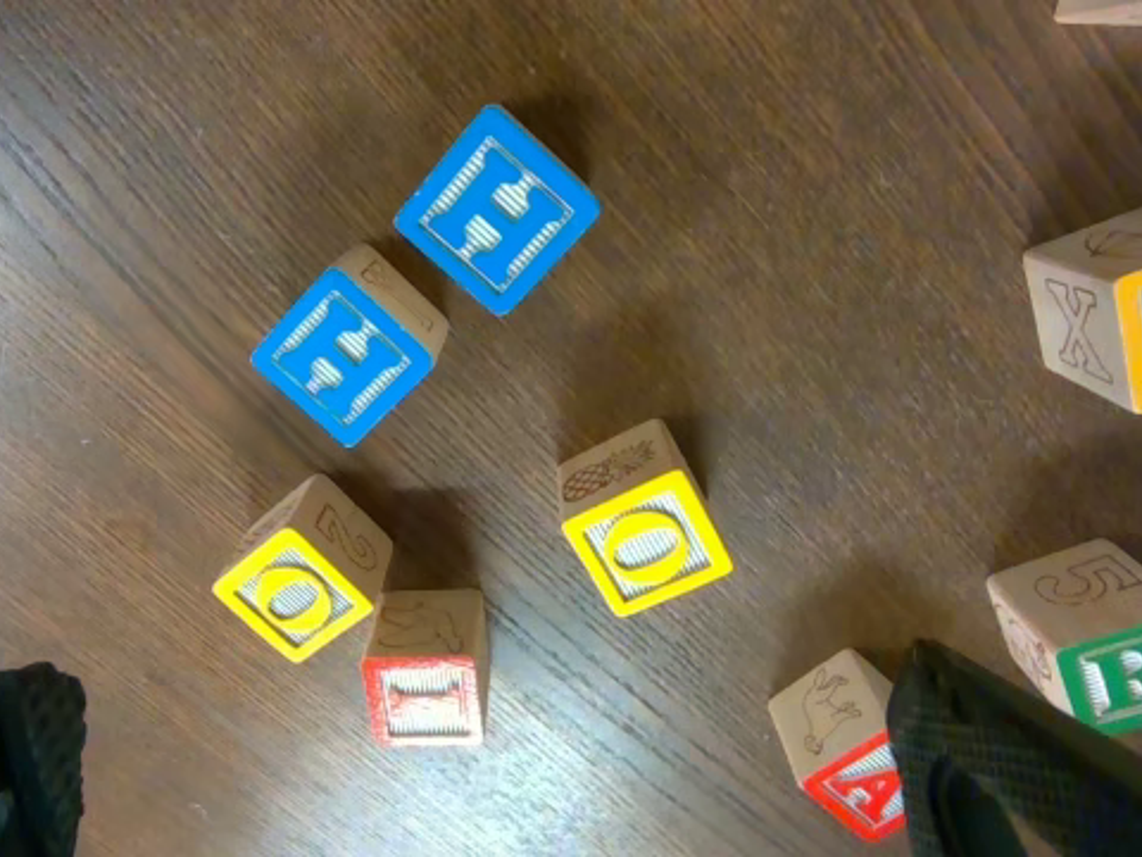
1. Viewing this photo the right way up, on which side of the blue block at <336, 355> does the yellow-framed block at <634, 524> appear: right or left?
Right
2. The blue block at <336, 355> should sit in the middle of the final image. Trimming is not allowed, only adding canvas: which side, right or left?
Left
3. Does a band rising from the image's bottom edge touch the yellow-framed block at <634, 524> before it touches the blue block at <336, 355>?
Yes
